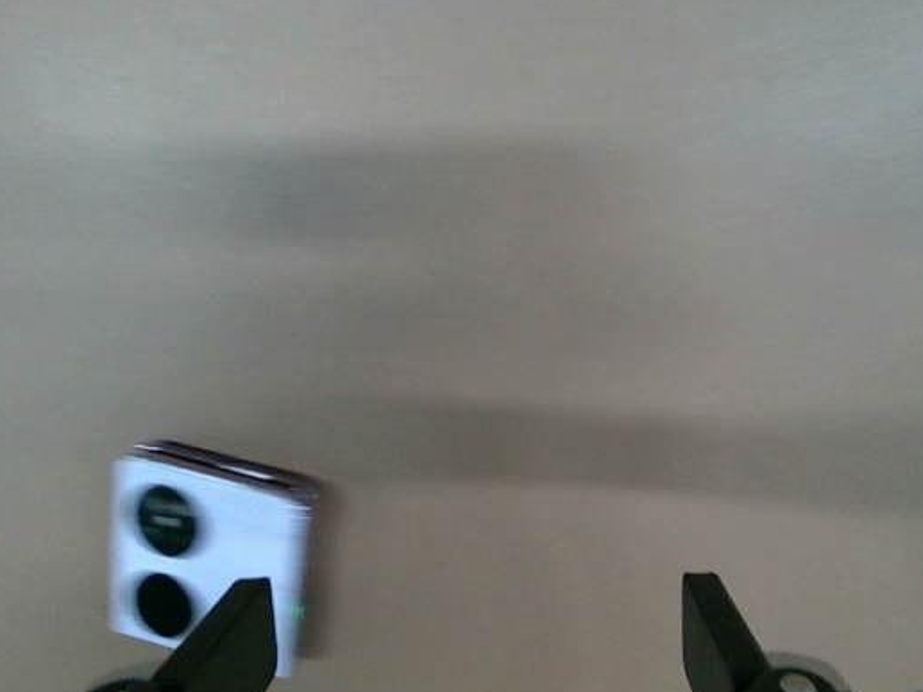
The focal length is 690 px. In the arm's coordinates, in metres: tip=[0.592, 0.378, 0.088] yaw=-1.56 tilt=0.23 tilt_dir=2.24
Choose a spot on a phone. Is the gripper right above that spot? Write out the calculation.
Phone: at (213, 556)
Spot straight below the gripper: (535, 442)
Error right in the image: about -0.126 m
Error up in the image: about -0.051 m
Image right, in the arm's axes = (cos(yaw), sin(yaw)) = (cos(-1.56), sin(-1.56)) = (0.011, -1.000)
Image up, in the arm's axes = (-sin(yaw), cos(yaw)) = (1.000, 0.011)
Move = error right * image right + error up * image up = -0.126 * (0.011, -1.000) + (-0.051) * (1.000, 0.011) = (-0.052, 0.125) m
Target = tip + move = (0.592, 0.378) + (-0.052, 0.125) = (0.540, 0.503) m
Length of the move = sqrt((-0.052)^2 + 0.125^2) = 0.135 m
Lined up (within 0.02 m)? 0.135 >= 0.02, so no
